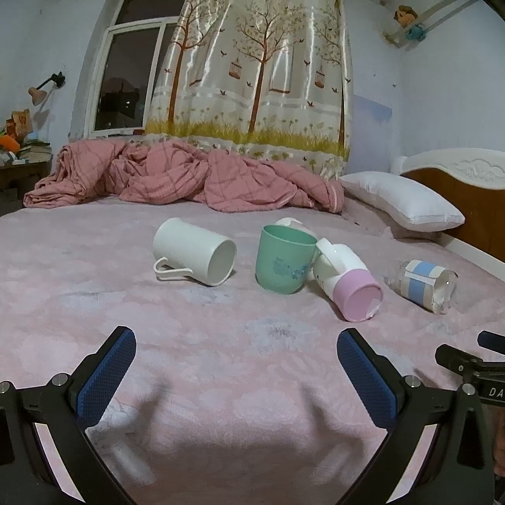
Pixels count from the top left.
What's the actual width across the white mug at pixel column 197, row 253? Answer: 7.4 centimetres
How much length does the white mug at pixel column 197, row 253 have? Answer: 13.0 centimetres
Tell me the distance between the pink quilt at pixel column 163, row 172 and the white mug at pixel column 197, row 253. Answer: 76.2 centimetres
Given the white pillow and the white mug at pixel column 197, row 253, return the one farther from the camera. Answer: the white pillow
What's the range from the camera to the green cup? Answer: 32.7 centimetres
